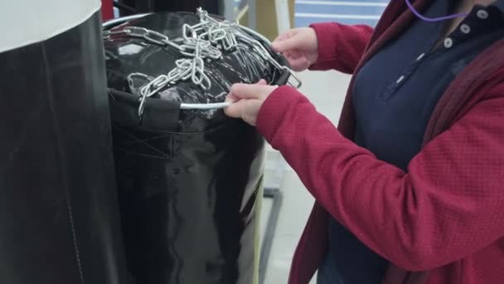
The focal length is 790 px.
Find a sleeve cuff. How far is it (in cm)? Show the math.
Position in the image: (276, 110)
Edge pixels: (260, 133), (292, 87)
Size in the image = √((292 - 260)² + (133 - 87)²) = 56 px
True size ≈ 10.7 cm
Depth = focal length · true size / size in the image = 790 · 10.7 / 56 = 150.9 cm
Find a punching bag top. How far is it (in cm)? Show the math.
Position in the image: (183, 68)
Edge pixels: (107, 76), (284, 58)
Size in the image = √((284 - 107)² + (76 - 58)²) = 178 px
True size ≈ 36.9 cm
Depth = focal length · true size / size in the image = 790 · 36.9 / 178 = 163.8 cm
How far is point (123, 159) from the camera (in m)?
1.626
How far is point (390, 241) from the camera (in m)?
1.431
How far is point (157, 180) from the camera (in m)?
1.619
